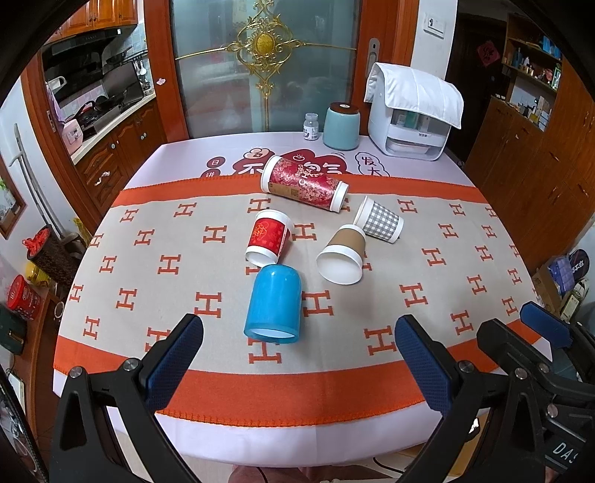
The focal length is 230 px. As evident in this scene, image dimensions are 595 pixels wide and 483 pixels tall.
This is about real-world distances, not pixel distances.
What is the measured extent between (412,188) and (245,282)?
503 mm

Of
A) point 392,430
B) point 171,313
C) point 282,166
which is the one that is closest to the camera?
point 392,430

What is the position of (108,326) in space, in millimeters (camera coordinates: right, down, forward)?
(-351, 139, 305)

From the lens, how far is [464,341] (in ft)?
1.01

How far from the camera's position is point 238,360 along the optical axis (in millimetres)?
300

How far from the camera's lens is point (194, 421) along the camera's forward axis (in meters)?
0.23

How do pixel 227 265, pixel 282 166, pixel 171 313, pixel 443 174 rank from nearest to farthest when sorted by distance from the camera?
1. pixel 171 313
2. pixel 227 265
3. pixel 282 166
4. pixel 443 174

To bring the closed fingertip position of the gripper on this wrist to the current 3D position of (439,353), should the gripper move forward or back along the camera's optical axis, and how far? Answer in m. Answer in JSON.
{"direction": "back", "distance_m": 0.055}

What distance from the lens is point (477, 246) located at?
44.3cm

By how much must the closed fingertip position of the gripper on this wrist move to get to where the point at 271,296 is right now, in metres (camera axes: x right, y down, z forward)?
(-0.033, 0.024, 0.171)

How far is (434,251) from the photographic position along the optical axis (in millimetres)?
430

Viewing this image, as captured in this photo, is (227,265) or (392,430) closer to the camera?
(392,430)

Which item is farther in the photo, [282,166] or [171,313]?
[282,166]

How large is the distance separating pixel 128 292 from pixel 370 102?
894mm

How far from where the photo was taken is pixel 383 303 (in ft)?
1.18

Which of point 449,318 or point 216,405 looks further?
point 449,318

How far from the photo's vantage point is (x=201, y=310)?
0.34m

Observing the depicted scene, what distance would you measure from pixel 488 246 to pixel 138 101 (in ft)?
8.28

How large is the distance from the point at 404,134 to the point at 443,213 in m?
0.28

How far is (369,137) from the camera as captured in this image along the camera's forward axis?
75.5 cm

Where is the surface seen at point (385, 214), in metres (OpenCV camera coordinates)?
(0.166, -0.071, 0.402)

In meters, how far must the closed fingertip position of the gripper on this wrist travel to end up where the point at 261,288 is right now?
0.19

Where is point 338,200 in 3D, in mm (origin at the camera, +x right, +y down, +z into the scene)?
(83, -104, 441)

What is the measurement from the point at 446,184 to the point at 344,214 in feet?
1.36

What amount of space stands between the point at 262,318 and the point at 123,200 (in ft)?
1.88

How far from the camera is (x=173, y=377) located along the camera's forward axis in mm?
77

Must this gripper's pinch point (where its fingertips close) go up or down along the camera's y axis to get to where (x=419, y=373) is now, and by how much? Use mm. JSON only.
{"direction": "down", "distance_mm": 20}
